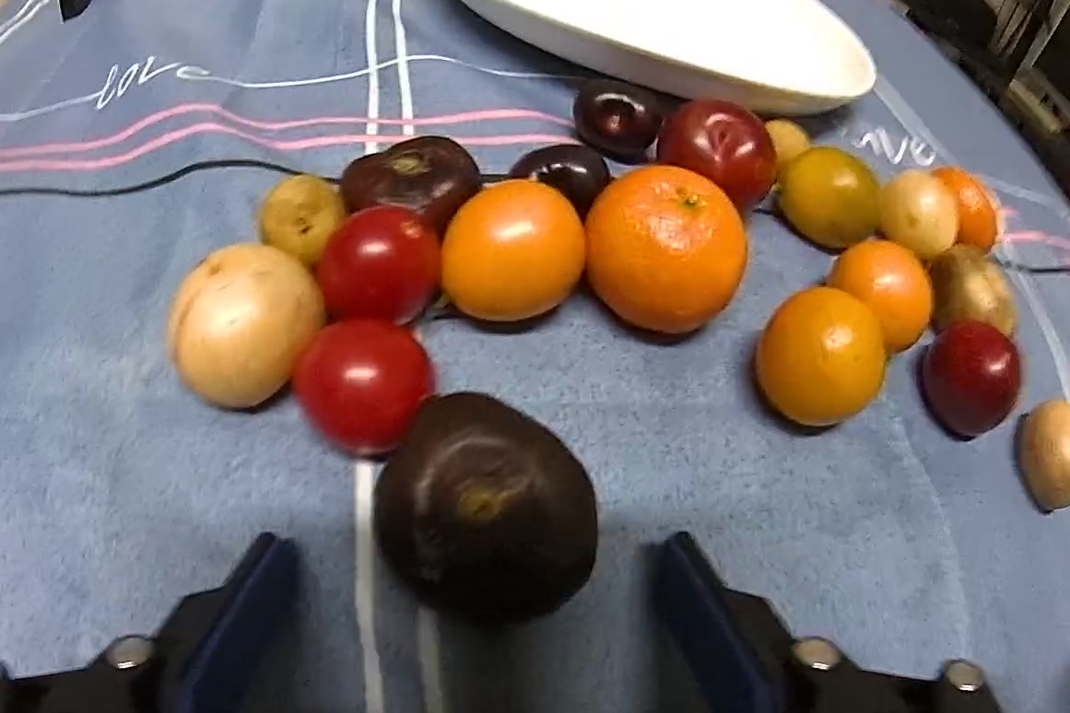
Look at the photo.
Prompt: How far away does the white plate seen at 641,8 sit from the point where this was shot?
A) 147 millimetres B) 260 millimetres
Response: B

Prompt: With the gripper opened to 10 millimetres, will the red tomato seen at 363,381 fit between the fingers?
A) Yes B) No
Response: B

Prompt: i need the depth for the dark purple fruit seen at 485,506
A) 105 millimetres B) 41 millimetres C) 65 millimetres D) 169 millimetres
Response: A

